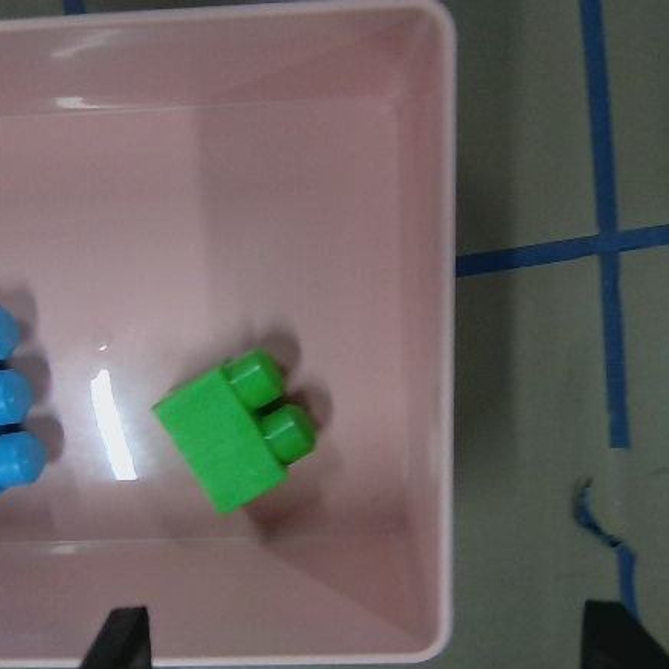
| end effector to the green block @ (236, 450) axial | 171 mm |
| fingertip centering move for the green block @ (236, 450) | Left 47 mm; up 3 mm |
